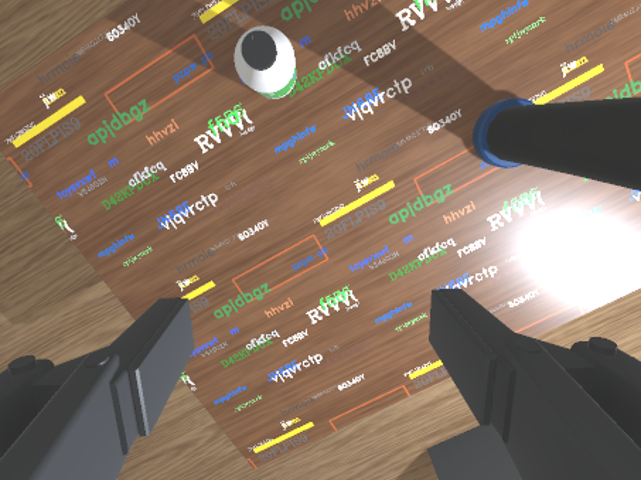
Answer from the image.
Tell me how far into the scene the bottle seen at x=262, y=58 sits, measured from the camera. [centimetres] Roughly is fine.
31 cm

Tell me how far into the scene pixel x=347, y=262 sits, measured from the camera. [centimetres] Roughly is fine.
56 cm

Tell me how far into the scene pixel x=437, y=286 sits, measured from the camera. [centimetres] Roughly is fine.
58 cm

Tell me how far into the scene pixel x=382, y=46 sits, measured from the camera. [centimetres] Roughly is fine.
47 cm

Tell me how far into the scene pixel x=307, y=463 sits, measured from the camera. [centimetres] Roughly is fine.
154 cm

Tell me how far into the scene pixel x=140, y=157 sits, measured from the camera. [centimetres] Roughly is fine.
49 cm

